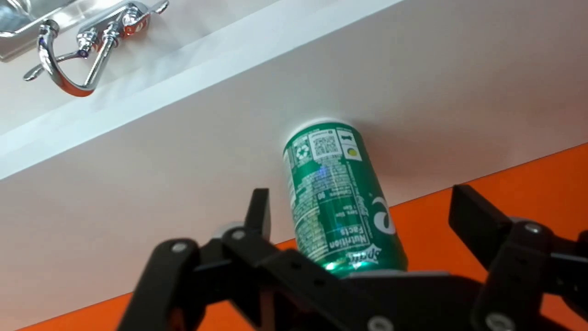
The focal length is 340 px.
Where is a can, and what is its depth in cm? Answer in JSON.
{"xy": [347, 239], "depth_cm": 16.3}
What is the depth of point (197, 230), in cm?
29.6
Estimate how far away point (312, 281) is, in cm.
8.7
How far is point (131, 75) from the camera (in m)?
0.701
